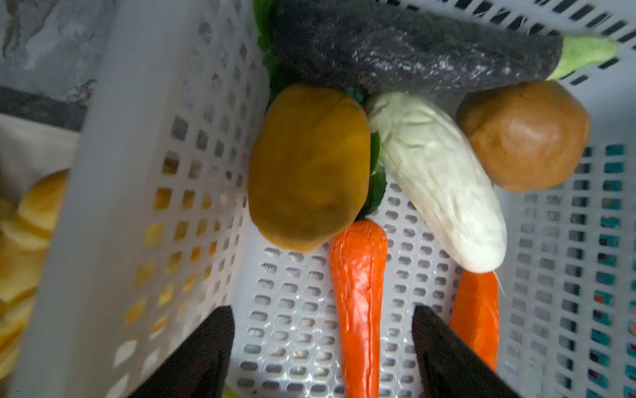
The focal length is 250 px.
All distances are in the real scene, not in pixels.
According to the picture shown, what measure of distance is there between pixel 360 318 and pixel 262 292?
0.063 meters

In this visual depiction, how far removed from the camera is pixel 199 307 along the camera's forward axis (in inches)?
5.07

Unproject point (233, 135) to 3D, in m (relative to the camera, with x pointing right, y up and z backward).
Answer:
(-0.041, 0.029, -0.119)

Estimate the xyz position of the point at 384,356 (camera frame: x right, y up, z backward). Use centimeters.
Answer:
(4.6, -10.0, -17.9)

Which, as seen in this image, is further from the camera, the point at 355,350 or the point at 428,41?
the point at 355,350

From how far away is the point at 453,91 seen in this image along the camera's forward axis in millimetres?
119

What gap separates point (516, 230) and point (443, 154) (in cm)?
9.7

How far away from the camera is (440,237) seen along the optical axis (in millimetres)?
157

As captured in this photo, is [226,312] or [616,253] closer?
[226,312]

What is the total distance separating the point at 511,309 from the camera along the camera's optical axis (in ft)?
0.576

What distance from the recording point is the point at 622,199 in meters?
0.135

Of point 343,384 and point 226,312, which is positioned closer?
point 226,312

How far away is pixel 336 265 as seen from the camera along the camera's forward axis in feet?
0.484

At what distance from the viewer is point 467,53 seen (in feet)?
0.351

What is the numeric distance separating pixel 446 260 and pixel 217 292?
155 millimetres

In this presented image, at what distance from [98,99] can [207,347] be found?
72 millimetres

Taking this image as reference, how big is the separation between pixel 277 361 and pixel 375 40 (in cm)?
18.1

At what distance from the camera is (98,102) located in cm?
6.4

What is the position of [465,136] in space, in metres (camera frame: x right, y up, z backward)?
(0.088, 0.035, -0.143)

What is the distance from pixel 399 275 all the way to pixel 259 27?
17.0 cm

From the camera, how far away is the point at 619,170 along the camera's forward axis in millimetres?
137
